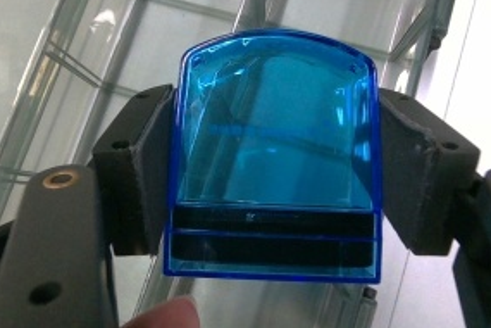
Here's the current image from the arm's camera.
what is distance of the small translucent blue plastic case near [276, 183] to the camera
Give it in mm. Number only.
86
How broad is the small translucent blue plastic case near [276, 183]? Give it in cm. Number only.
5
